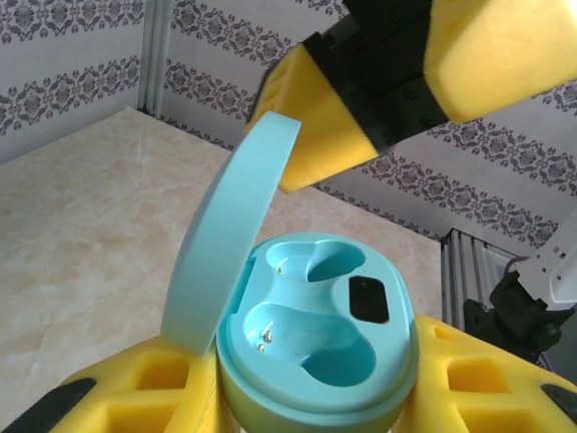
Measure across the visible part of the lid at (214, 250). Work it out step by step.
Physical size: about 4.9 cm
Edge pixels: (175, 344), (273, 112)
Size in the image = sqrt((273 - 175)^2 + (344 - 112)^2) = 252 px
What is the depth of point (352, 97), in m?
0.170
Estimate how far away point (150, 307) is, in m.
0.472
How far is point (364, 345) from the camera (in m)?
0.074
